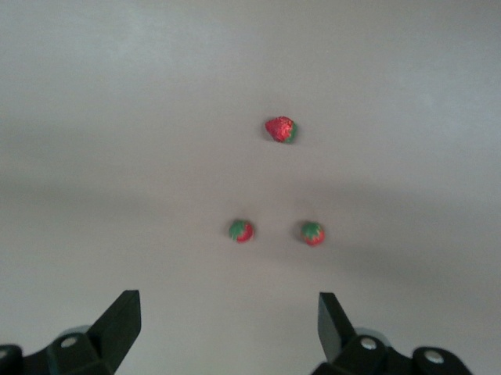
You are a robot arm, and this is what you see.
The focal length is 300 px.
from the fingertips, is the strawberry @ (280, 128) under 100 mm away
Answer yes or no.

no

